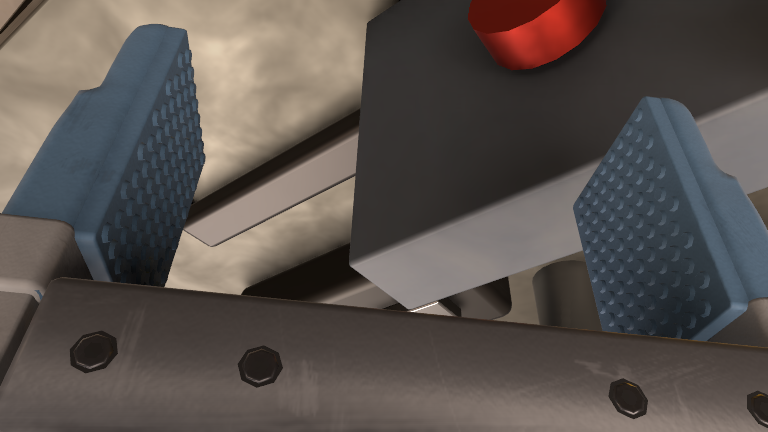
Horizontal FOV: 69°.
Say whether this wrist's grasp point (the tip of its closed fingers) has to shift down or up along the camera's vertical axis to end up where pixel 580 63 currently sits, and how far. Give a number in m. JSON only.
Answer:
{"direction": "up", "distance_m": 0.031}

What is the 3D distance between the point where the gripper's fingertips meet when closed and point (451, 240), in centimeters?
6.9

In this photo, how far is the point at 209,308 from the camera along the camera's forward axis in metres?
0.066

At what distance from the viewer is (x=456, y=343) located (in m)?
0.068

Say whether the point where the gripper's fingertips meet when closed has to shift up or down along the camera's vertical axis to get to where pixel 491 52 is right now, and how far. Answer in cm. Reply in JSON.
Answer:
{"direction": "up", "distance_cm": 3.9}

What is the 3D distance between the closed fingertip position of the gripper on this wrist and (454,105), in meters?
0.091

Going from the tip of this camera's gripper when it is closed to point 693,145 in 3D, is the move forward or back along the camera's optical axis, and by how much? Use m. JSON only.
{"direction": "back", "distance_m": 0.020}

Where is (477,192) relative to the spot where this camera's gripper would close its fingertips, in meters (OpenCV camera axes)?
(0.025, 0.012, 0.053)

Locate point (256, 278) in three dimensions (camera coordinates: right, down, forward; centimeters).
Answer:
(-11.5, 5.6, 50.5)

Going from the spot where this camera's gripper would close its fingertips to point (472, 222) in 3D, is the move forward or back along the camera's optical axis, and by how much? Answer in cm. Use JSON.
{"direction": "forward", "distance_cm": 5.2}

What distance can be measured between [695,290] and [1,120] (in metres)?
0.412

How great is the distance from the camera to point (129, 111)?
0.307ft

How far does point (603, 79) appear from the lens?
176 mm

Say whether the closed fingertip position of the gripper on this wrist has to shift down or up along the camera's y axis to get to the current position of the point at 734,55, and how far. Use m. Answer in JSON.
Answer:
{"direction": "up", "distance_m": 0.023}

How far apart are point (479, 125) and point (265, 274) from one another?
0.341 m

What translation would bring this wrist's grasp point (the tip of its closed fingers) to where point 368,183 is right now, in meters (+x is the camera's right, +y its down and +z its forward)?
(-0.012, 0.007, 0.093)

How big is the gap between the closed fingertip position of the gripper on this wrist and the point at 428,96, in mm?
105

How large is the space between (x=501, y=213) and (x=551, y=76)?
0.052 meters

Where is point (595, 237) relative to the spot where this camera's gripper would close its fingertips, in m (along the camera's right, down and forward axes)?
(0.044, 0.025, 0.003)

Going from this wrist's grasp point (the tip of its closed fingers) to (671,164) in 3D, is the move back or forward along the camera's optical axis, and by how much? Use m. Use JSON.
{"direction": "back", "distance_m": 0.023}
